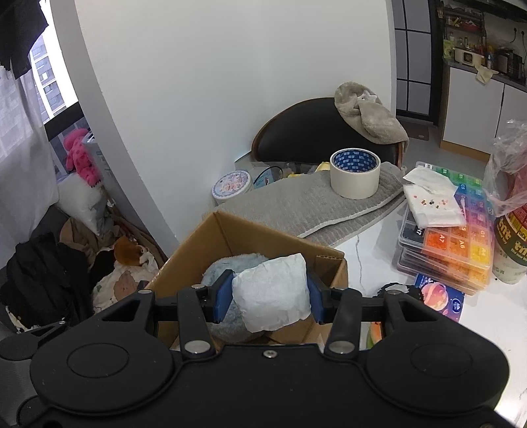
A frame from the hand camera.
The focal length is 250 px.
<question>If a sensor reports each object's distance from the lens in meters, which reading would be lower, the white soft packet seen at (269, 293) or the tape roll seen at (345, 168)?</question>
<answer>The white soft packet.</answer>
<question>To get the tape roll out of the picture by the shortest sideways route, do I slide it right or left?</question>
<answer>Right.</answer>
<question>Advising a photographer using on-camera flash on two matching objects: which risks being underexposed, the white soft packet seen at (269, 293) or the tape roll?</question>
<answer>The tape roll.</answer>
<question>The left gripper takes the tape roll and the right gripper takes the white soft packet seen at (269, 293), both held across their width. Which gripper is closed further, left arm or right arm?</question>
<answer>Right arm.</answer>
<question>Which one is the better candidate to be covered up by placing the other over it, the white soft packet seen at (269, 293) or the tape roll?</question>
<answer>The white soft packet.</answer>
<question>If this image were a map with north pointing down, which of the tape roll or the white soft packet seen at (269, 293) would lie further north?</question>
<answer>The white soft packet.</answer>
